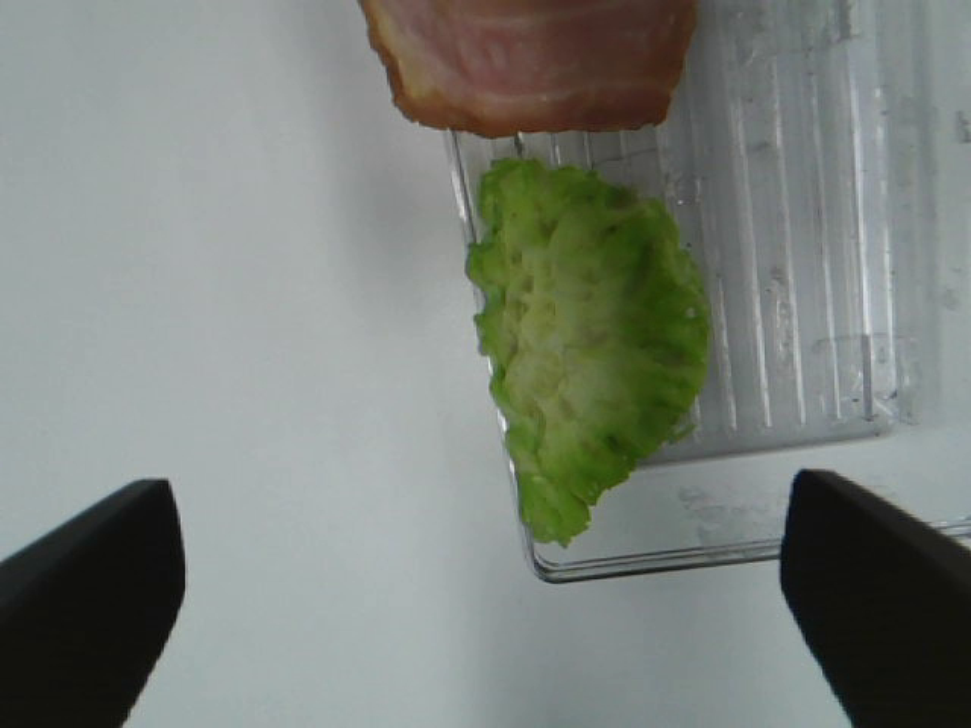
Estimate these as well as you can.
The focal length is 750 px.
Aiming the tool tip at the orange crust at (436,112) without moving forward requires 9 millimetres to the left and 59 millimetres up.
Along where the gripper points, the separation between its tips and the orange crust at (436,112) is 72 millimetres.
